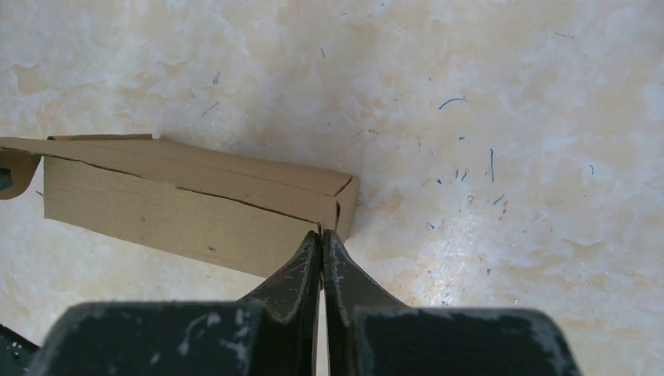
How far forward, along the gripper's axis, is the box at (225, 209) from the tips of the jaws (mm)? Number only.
29
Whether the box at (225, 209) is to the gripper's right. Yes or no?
no
